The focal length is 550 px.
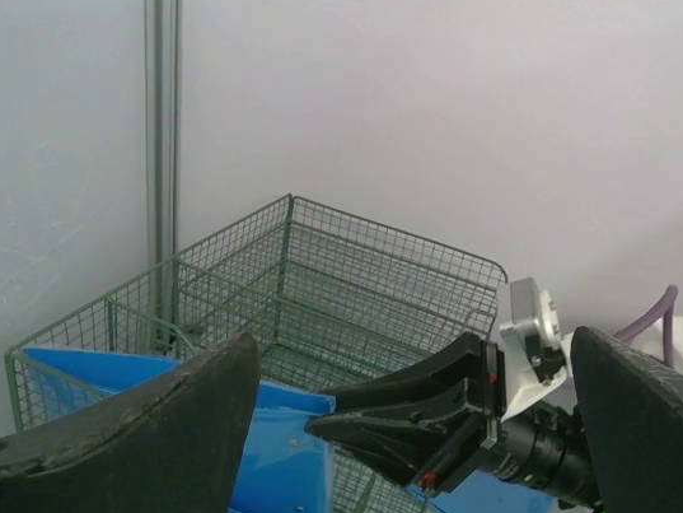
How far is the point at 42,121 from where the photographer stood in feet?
1.70

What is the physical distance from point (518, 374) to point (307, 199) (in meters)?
0.50

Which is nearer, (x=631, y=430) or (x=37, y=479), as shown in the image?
(x=37, y=479)

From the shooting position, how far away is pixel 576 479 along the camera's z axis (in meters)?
0.33

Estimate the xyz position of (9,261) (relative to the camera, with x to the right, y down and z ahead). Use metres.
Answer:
(-0.283, 0.005, 0.512)

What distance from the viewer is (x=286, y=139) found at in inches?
28.77

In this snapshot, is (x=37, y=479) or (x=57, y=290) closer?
(x=37, y=479)

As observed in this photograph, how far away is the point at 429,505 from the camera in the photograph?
61.8 centimetres

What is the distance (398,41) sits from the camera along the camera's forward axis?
2.143 feet

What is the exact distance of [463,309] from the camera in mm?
755

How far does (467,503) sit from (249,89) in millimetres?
569

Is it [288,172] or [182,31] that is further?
[288,172]

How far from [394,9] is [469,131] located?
0.559 ft

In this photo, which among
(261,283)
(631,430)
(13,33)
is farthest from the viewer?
(261,283)

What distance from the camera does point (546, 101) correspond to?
65.8cm

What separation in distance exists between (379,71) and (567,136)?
0.829 ft

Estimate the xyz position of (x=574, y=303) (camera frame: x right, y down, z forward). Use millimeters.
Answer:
(351, 71, 782)

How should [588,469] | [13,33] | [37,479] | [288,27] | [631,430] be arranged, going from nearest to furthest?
1. [37,479]
2. [631,430]
3. [588,469]
4. [13,33]
5. [288,27]

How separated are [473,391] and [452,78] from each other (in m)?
0.46

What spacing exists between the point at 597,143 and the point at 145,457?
70.7cm

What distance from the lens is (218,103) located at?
2.367ft

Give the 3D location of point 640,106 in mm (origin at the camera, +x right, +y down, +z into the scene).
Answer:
(374, -189, 644)

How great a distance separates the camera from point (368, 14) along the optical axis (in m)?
0.65
